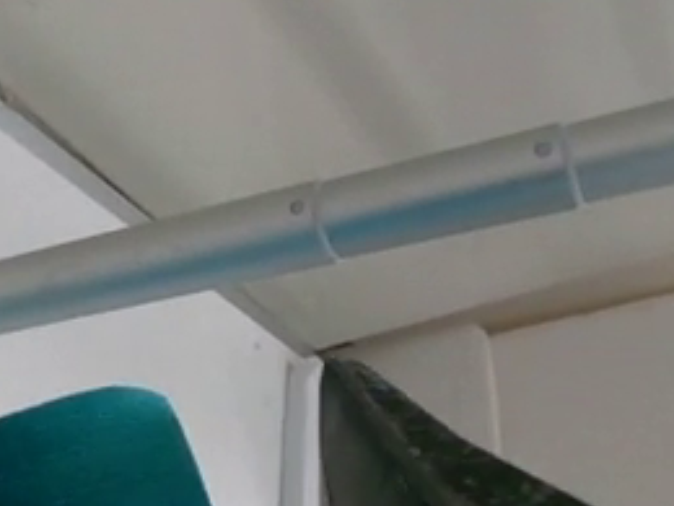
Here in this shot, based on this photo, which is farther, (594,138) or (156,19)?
(156,19)

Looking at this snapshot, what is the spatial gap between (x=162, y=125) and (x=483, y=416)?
427 mm

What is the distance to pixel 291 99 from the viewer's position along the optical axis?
64.6 centimetres

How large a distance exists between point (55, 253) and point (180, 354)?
16.35 inches

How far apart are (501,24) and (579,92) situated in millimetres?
95

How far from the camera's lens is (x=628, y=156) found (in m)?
0.25

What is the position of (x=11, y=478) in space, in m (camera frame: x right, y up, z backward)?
(-0.045, -0.031, -0.135)

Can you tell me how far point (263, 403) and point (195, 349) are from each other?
0.11 meters

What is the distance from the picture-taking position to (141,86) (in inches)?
24.22

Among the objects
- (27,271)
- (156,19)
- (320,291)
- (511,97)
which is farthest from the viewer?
(320,291)

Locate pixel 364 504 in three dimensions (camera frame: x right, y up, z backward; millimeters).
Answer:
(3, -28, -116)

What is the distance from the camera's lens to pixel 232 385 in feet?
2.53

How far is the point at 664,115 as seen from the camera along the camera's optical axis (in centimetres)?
24.9

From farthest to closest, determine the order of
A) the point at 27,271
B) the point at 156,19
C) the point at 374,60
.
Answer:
the point at 374,60, the point at 156,19, the point at 27,271

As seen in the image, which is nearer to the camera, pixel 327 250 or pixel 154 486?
pixel 154 486

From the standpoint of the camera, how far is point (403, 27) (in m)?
0.59

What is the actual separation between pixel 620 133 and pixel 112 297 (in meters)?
0.14

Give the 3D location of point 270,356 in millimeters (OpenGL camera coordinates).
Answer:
(-57, -87, -851)

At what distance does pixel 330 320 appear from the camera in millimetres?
938

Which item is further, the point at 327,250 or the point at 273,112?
the point at 273,112

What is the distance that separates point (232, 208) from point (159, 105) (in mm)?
370

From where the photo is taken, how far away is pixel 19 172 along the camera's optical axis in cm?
57.2

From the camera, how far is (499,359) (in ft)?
3.10
